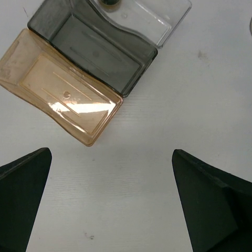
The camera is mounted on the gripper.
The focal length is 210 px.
1. What lateral correction lines the TCP up with the stepped tray seen at column 58, row 92?
[1] 3.6 inches right
[2] 3.6 inches left
2
